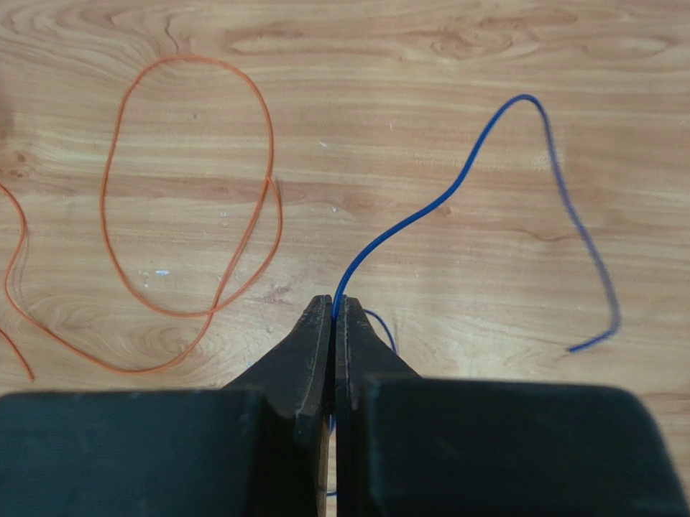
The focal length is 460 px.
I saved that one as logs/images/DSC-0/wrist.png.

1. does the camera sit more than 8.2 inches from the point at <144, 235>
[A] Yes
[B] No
A
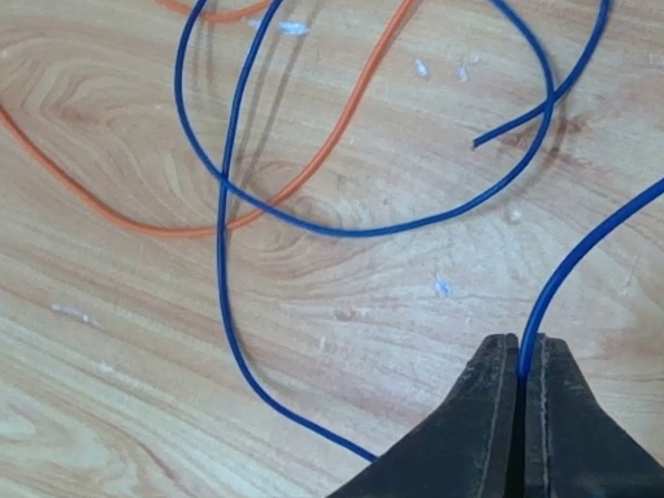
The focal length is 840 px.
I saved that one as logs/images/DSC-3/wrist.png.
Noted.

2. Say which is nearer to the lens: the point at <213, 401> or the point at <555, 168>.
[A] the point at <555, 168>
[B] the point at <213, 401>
A
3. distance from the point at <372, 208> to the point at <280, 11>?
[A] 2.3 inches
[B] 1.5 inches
A
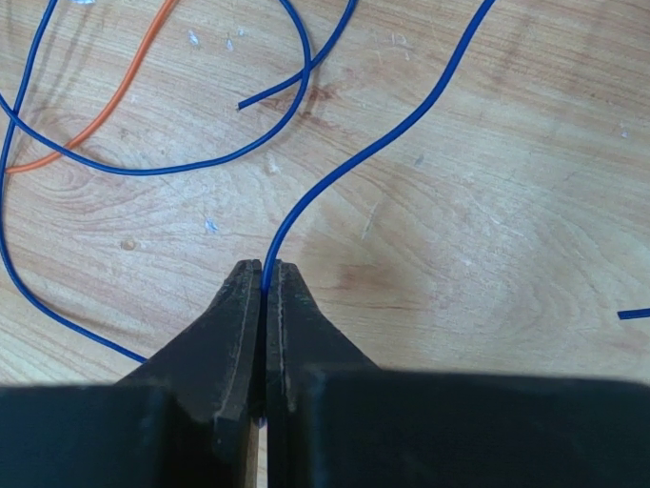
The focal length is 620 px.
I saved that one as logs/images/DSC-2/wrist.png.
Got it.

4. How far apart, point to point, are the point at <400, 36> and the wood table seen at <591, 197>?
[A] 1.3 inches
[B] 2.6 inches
B
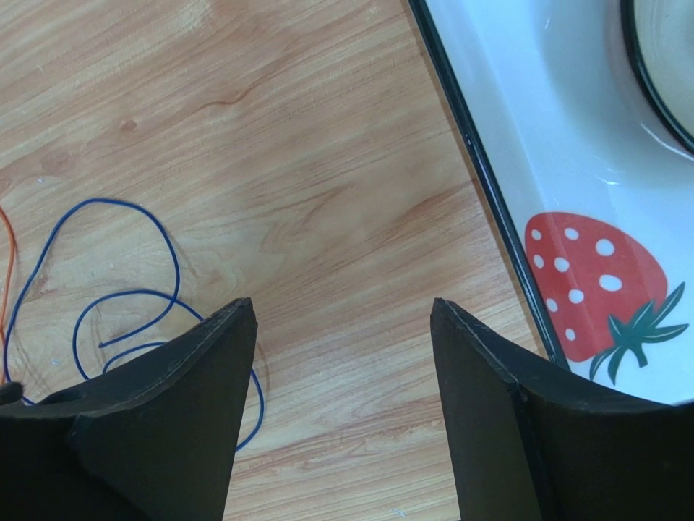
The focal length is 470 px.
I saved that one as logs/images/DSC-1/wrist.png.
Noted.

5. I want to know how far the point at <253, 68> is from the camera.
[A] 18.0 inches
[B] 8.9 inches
B
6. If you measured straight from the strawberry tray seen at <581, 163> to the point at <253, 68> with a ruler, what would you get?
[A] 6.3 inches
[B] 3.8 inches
A
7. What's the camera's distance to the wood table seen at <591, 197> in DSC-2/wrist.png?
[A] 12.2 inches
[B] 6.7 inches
B
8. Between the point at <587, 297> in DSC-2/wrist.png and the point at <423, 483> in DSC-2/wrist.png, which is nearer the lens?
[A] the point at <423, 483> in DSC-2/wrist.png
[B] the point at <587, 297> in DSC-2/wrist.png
A
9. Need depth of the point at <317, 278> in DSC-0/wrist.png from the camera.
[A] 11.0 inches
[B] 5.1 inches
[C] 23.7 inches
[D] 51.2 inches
A
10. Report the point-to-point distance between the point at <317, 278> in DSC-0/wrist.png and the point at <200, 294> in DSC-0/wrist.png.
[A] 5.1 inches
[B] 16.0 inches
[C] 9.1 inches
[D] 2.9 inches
D
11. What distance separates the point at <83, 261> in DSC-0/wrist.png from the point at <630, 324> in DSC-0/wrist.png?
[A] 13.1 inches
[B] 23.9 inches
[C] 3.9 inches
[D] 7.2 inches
A
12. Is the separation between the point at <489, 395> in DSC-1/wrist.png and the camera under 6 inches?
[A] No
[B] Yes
B
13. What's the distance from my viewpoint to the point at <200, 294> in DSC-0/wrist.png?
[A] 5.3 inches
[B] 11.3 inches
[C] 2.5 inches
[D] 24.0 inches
B
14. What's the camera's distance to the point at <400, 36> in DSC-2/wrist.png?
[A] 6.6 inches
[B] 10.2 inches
A
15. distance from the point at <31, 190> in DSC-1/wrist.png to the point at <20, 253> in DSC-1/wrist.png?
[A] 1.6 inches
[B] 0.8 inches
A
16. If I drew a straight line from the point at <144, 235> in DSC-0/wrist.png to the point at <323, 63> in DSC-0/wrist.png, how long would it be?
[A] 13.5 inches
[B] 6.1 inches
B
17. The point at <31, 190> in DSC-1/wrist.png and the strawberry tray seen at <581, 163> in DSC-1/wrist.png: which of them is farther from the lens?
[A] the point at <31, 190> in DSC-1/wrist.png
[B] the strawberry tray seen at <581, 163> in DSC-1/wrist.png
A
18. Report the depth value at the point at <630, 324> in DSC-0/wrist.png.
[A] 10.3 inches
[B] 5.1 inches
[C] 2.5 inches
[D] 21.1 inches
A
